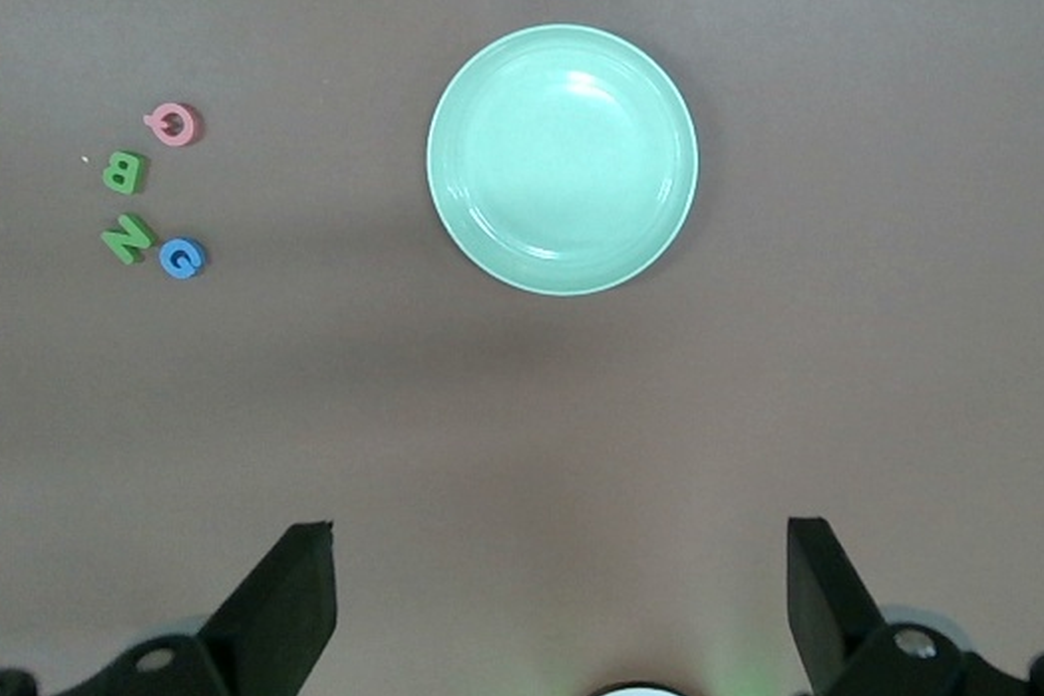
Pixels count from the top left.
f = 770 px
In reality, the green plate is 19.7 cm wide.
